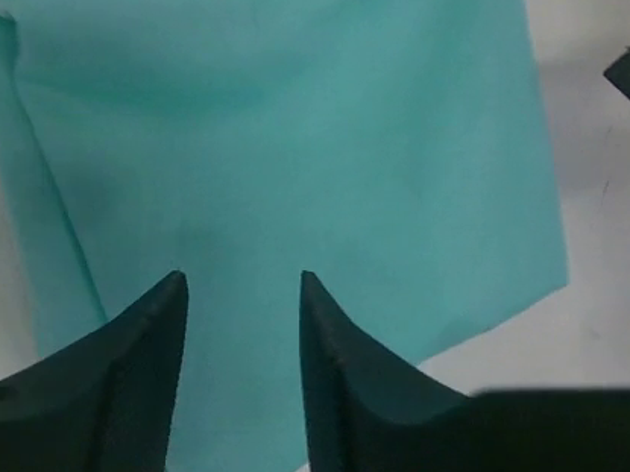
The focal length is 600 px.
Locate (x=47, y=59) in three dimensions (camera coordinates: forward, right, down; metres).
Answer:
(0.182, -0.086, -0.056)

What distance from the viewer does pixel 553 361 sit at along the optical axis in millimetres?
384

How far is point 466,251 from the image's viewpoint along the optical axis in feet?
1.023

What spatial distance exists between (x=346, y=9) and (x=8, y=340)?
18.2 cm

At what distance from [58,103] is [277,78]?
8.6 cm

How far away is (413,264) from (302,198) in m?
0.071

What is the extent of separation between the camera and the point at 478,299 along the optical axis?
323mm

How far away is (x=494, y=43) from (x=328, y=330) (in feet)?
0.816

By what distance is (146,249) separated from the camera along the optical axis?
0.210 metres

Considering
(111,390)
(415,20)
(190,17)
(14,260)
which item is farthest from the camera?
(415,20)

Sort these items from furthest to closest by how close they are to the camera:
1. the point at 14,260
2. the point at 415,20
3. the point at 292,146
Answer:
the point at 415,20 > the point at 292,146 > the point at 14,260

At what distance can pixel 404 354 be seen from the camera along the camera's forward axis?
0.290 m

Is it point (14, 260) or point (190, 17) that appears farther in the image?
point (190, 17)

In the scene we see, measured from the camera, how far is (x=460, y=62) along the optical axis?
11.62 inches

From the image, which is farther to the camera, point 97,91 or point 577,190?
point 577,190

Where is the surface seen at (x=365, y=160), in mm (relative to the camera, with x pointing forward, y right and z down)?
(264, 22, -33)

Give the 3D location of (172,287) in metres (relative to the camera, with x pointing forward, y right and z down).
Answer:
(0.133, -0.032, 0.012)

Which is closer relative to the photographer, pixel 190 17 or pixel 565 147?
pixel 190 17

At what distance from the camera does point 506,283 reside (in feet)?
1.108

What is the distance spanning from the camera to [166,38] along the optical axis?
0.668ft

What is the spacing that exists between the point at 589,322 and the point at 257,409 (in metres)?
0.259

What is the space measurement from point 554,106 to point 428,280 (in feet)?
0.461

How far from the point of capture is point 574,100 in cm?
36.6
